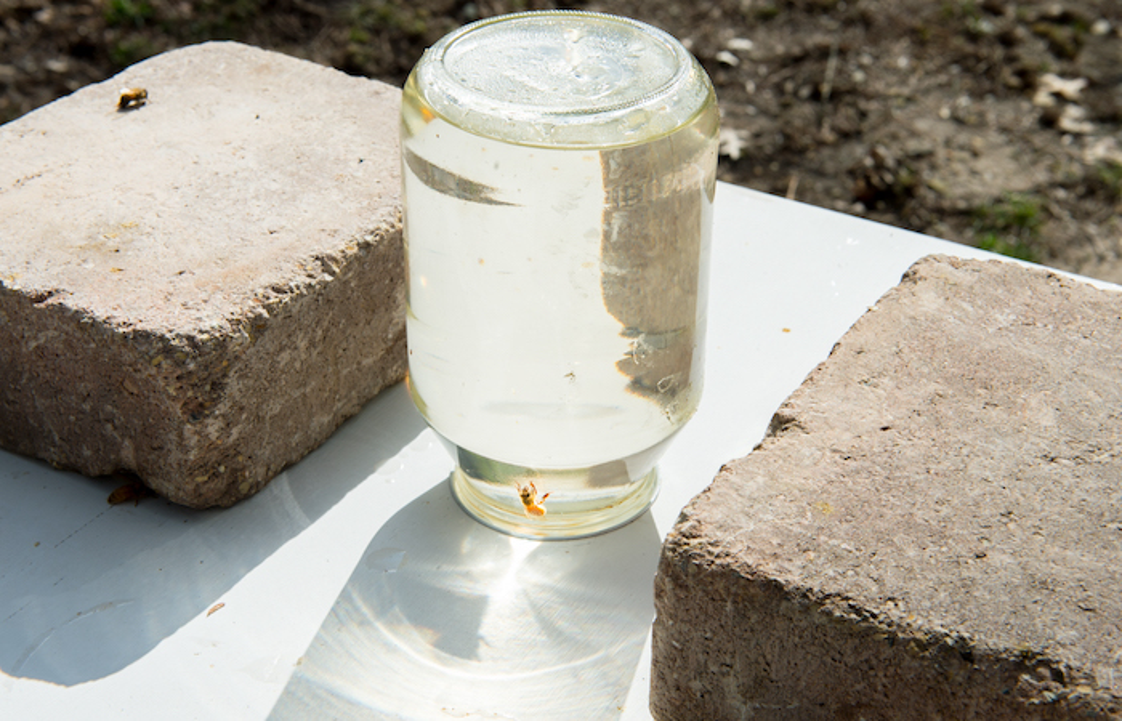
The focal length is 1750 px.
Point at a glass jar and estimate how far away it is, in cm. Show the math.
Position in the image: (555, 261)
Endpoints: (555, 535), (560, 12)
Size in the image = sqrt((560 - 555)**2 + (535 - 12)**2) = 523 px
Physical size ~ 17.0 cm
Distance = focal length * physical size / size in the image = 1750 * 17.0 / 523 = 56.9 cm
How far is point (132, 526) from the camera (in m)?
0.635
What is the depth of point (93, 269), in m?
0.621
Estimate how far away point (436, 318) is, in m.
0.583
